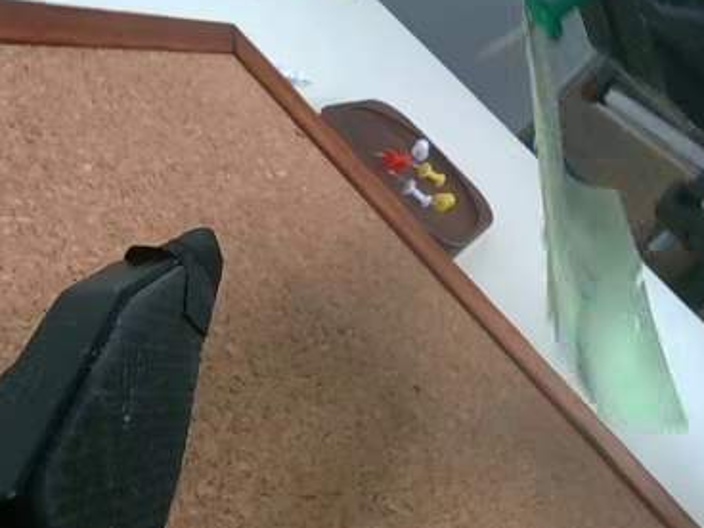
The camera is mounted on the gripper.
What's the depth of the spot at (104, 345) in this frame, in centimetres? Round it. About 7 cm.
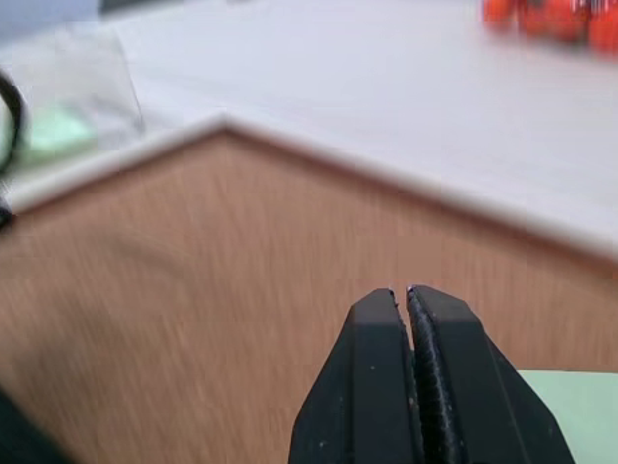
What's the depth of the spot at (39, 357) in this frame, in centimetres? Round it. About 17 cm.
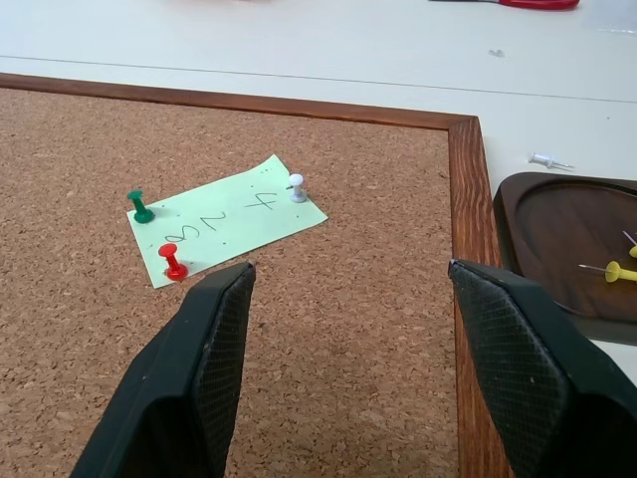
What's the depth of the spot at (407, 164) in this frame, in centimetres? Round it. About 20 cm.
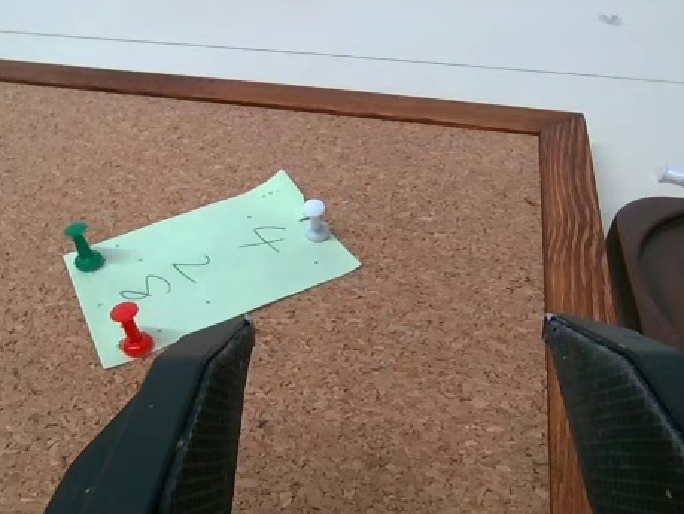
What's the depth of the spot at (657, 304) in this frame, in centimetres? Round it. About 16 cm.
